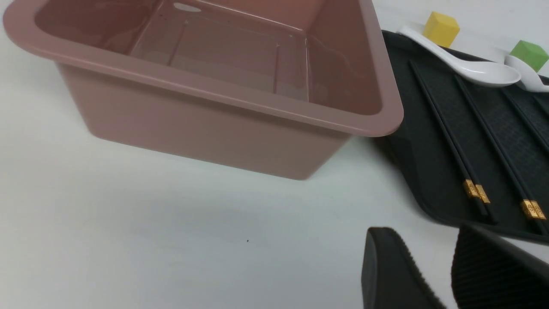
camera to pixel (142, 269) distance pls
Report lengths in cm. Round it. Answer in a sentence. Pixel (142, 269) has a depth from the camera of 22 centimeters.
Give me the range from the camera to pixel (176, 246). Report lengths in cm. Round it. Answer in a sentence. In camera coordinates, pixel (176, 246) has a depth of 23 centimeters.
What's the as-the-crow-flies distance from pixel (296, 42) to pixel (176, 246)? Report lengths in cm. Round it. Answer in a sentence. The distance of pixel (296, 42) from pixel (176, 246) is about 29 centimeters.
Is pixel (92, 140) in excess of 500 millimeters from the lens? nope
